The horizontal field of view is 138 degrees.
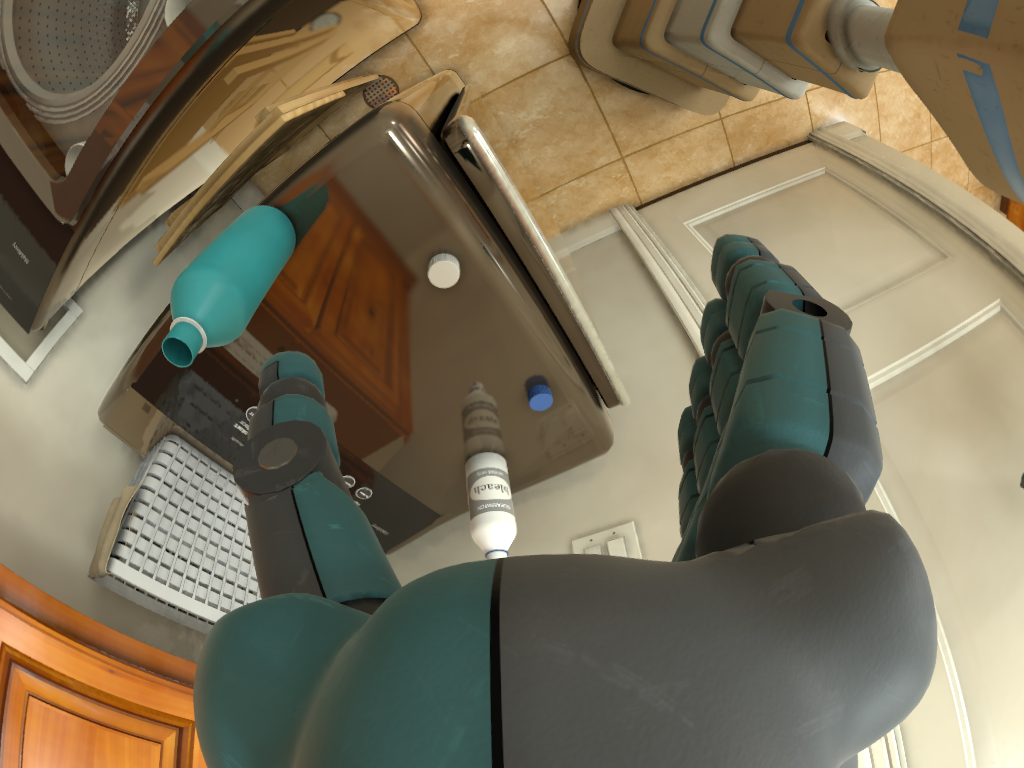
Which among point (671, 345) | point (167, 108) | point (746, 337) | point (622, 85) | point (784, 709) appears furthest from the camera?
point (622, 85)

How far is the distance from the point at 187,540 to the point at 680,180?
1750 millimetres

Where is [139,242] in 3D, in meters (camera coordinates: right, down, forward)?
(-0.974, -0.370, 0.767)

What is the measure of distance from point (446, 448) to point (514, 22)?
1.256 meters

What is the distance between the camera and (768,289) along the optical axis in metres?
0.096

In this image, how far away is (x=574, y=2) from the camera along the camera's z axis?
0.929 meters

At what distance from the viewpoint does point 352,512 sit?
0.330 ft

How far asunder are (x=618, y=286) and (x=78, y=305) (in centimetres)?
140.8

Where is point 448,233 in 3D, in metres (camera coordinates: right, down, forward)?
(-0.071, -0.169, 0.454)

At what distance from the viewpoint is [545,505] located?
86.1 cm

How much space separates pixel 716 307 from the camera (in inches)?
6.14

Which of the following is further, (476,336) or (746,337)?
(476,336)

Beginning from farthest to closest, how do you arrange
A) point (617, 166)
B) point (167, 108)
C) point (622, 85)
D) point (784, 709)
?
point (617, 166), point (622, 85), point (167, 108), point (784, 709)

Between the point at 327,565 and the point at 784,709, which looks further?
the point at 327,565

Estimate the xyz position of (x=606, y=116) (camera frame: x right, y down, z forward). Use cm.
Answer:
(31.8, -90.0, 121.3)

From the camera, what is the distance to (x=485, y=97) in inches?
45.45

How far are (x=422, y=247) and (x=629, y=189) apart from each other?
4.010ft

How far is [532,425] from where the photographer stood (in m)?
0.689

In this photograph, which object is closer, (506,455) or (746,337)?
(746,337)

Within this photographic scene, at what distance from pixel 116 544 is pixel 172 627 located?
0.339 metres

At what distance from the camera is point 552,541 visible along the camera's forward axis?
0.799 metres

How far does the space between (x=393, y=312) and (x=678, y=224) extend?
1120mm

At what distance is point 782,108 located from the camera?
1140mm
